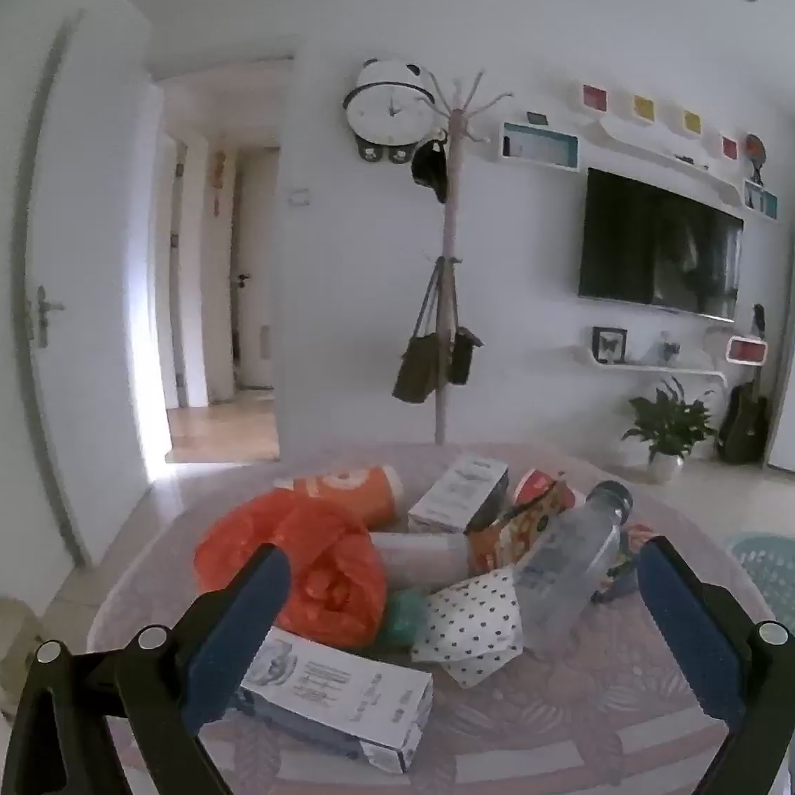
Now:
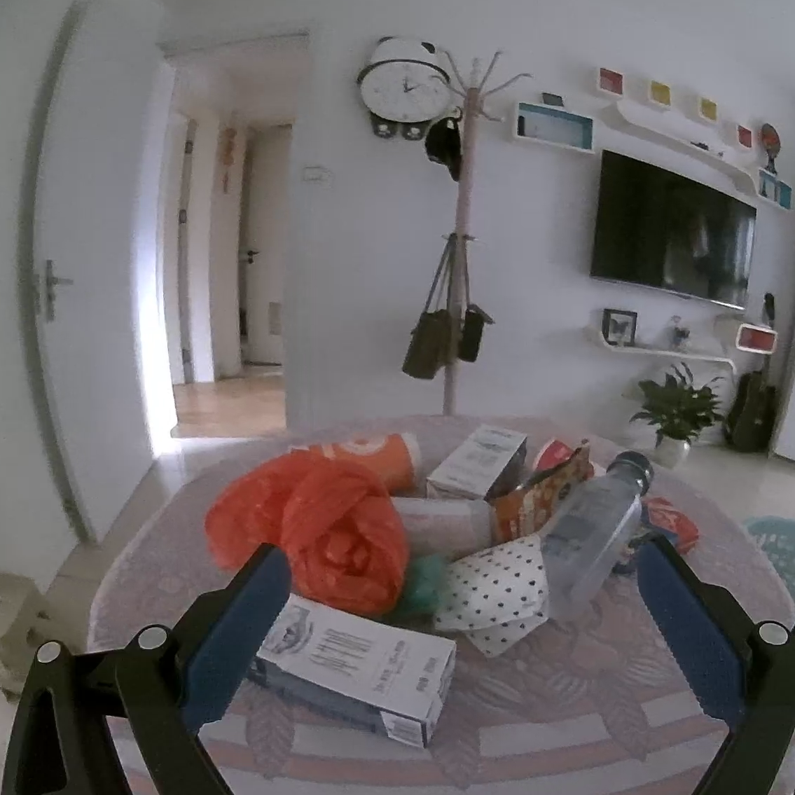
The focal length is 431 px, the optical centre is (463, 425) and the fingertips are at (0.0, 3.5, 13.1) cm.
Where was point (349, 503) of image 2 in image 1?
[328, 541]
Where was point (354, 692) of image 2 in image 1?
[334, 722]
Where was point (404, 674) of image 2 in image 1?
[381, 706]
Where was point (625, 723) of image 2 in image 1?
[599, 750]
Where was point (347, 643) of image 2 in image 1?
[327, 675]
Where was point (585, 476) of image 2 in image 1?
[563, 507]
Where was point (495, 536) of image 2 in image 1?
[473, 569]
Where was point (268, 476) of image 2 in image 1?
[252, 514]
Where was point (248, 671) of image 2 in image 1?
[234, 700]
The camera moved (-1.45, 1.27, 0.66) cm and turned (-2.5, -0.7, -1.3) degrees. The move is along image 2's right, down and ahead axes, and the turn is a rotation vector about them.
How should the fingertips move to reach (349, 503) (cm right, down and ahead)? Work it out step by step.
Same point in image 1: (328, 541)
Lens distortion: too large to triangulate
Depth ≈ 26.6 cm
Right of the camera ≈ -7.3 cm
Down from the camera ≈ 5.0 cm
Offset = (right, down, depth) - fingertips = (-7.3, 5.0, 26.6) - (0.0, 3.5, 13.1) = (-7.3, 1.5, 13.5) cm
Would closing now pinch that exact spot? no
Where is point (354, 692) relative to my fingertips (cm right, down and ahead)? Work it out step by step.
Same point in image 1: (334, 722)
Lens distortion: too large to triangulate
Depth ≈ 16.6 cm
Right of the camera ≈ -5.0 cm
Down from the camera ≈ 12.3 cm
Offset = (right, down, depth) - fingertips = (-5.0, 12.3, 16.6) - (0.0, 3.5, 13.1) = (-5.0, 8.8, 3.5) cm
Would closing now pinch that exact spot? no
